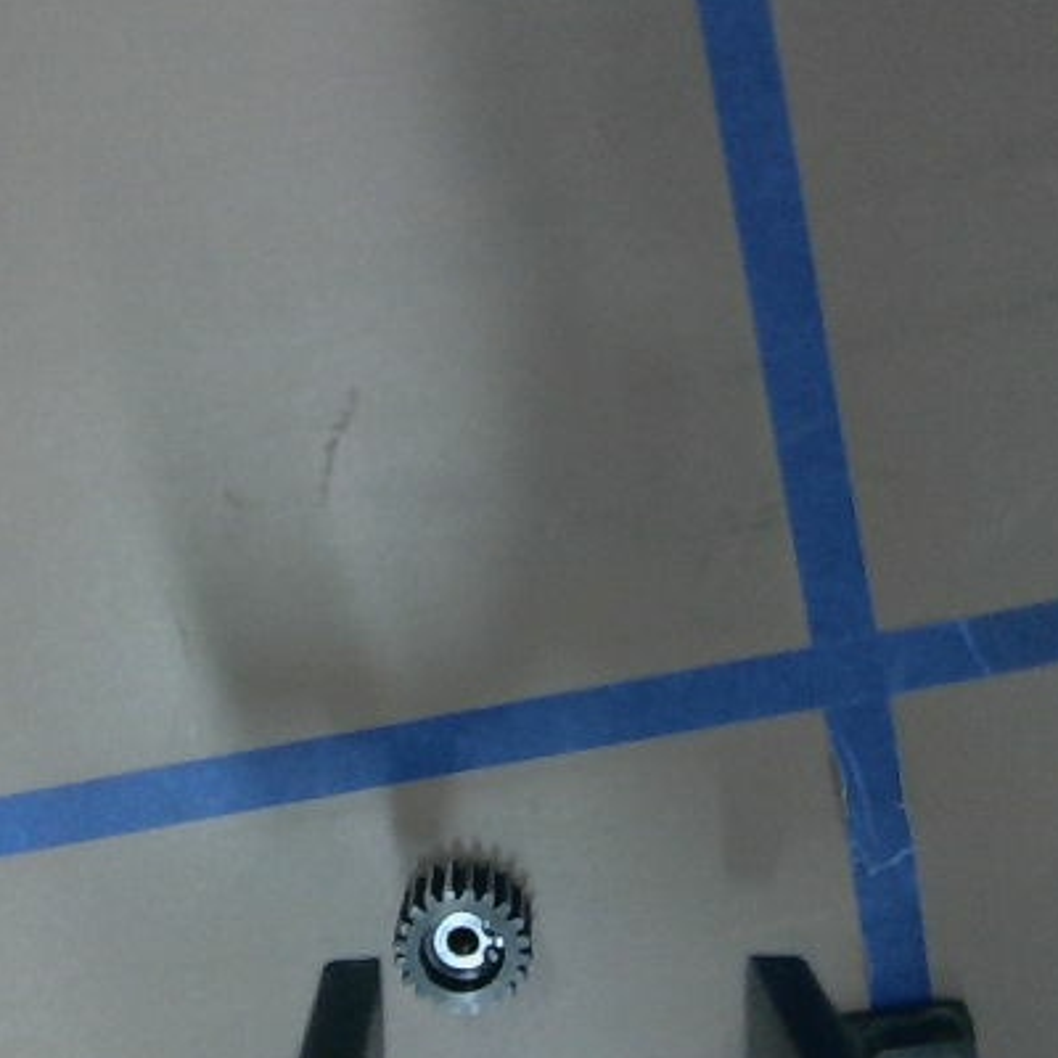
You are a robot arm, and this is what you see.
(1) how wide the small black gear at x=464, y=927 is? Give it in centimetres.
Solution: 2.2 cm
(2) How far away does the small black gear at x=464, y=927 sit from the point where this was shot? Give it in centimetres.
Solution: 19.5 cm.
